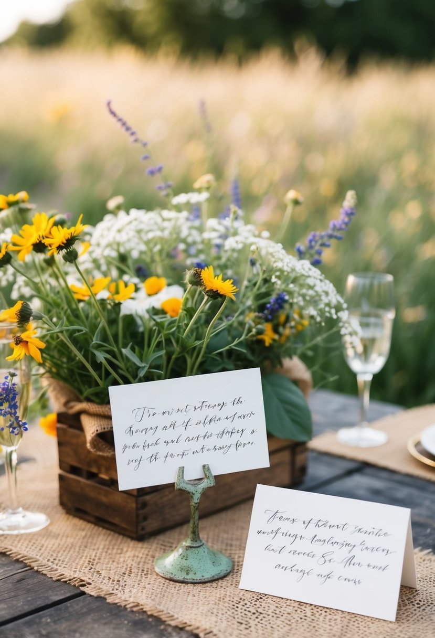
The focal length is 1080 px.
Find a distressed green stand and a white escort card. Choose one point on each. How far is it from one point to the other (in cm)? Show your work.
Distressed green stand: pixel (192, 546), depth ≈ 91.0 cm
White escort card: pixel (329, 551), depth ≈ 87.6 cm
Offset across the image ≈ 11.1 cm
Depth offset = 91.0 - 87.6 = 3.4 cm
Straight-line distance = sqrt(offset across the image^2 + depth offset^2) = sqrt(11.1^2 + 3.4^2) = 11.6 cm
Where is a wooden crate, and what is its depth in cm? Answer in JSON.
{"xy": [155, 501], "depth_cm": 97.6}
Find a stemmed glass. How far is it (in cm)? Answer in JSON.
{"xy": [367, 345], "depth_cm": 117.5}
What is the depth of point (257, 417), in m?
0.90
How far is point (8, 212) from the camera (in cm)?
104.2
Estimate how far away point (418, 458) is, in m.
1.13
